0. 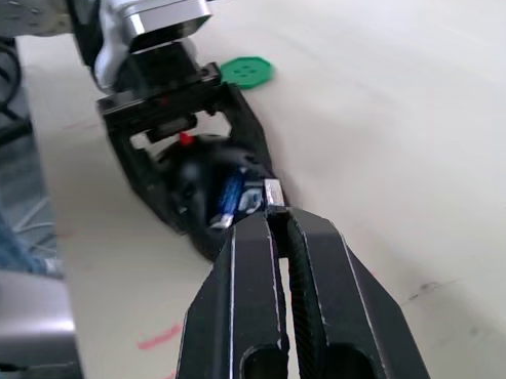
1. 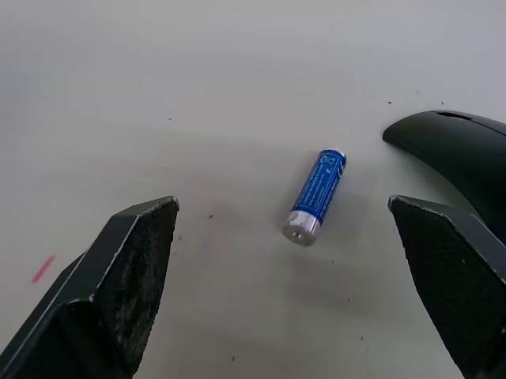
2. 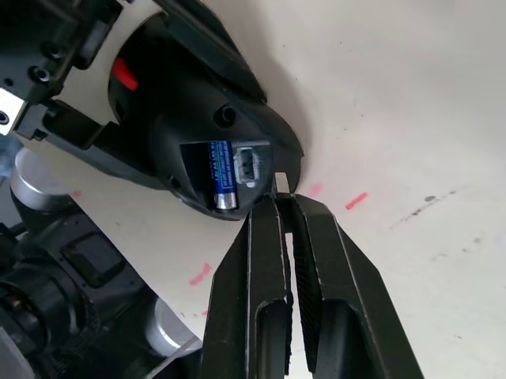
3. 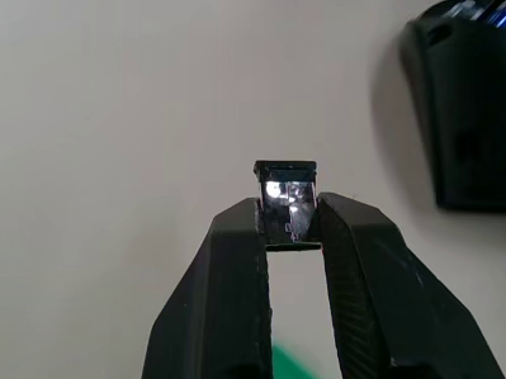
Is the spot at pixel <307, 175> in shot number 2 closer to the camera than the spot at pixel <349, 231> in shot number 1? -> No.
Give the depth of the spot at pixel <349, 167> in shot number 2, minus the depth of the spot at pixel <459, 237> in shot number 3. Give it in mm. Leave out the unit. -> -25
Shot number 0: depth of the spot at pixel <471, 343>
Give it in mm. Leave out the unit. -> 171
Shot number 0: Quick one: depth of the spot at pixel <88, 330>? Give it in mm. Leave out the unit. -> 192
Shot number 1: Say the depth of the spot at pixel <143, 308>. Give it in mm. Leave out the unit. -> 71
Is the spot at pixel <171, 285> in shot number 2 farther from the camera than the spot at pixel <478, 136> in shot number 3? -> Yes.
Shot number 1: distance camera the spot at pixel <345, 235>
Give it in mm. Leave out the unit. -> 130
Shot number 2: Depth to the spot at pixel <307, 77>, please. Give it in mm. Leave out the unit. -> 141
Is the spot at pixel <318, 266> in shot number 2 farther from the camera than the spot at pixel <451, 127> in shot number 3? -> No.
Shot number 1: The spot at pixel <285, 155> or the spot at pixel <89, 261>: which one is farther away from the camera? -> spot at pixel <285, 155>
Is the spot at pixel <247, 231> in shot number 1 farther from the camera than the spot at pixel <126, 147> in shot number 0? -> No.
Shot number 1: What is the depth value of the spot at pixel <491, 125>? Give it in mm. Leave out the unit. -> 137
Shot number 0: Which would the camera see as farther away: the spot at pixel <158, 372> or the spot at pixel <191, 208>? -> spot at pixel <191, 208>
